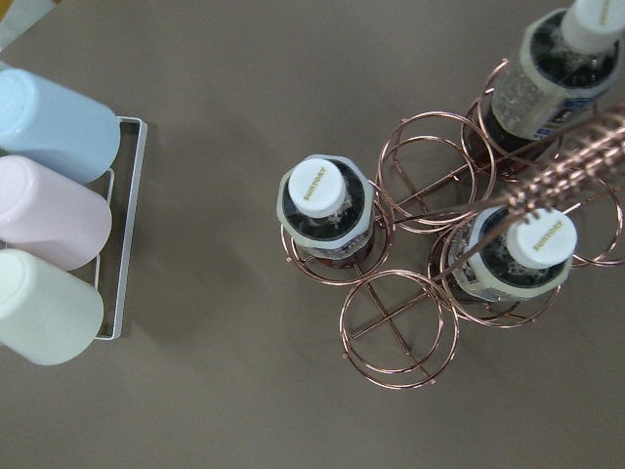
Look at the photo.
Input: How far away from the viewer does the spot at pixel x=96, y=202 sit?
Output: 34.0 centimeters
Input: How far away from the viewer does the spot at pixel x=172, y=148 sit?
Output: 45.4 centimeters
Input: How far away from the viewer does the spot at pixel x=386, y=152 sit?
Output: 44.2 centimeters
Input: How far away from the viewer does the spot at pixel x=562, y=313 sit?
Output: 41.2 centimeters
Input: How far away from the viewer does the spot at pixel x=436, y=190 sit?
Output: 43.4 centimeters
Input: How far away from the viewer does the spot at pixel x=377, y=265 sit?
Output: 41.5 centimeters
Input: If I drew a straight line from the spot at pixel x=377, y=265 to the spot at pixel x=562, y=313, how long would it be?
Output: 17.3 centimeters
